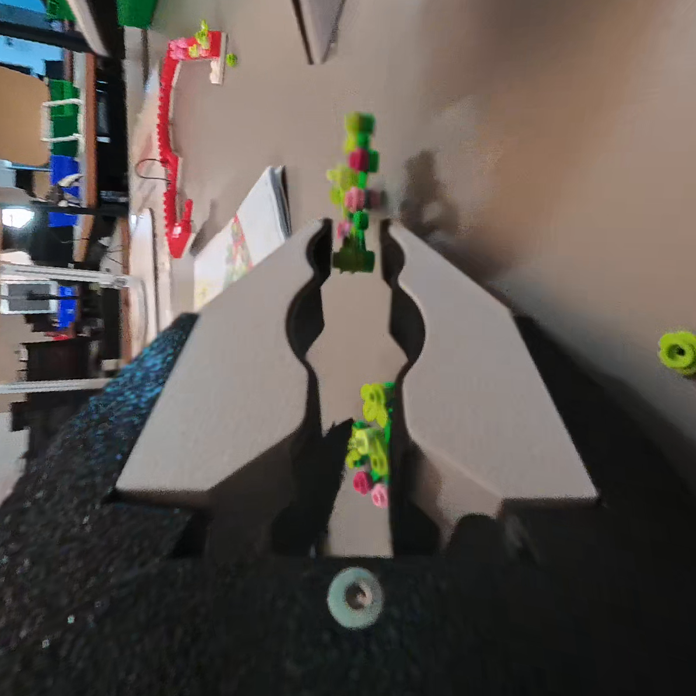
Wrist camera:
**Find the depth of the point at x=516, y=370. (in cm)**
8.4 centimetres, roughly.

**Which is at less depth: the point at x=280, y=216 or the point at x=384, y=517?**
The point at x=384, y=517 is closer to the camera.

**What's the distance between the point at x=36, y=600 and the point at x=516, y=370? (in cm)**
Close to 7.4 centimetres.

**What's the distance between the point at x=500, y=266 and the point at x=515, y=200? (in cm)**
Best guess: 1.7 centimetres.

**Please report how much more distance separates the camera from the point at x=500, y=266 than from the point at x=36, y=600. (in cm)**
That's about 6.2 centimetres.

**How far does the point at x=384, y=517 sit from the point at x=82, y=69? (in cm)**
It's about 224.1 centimetres.

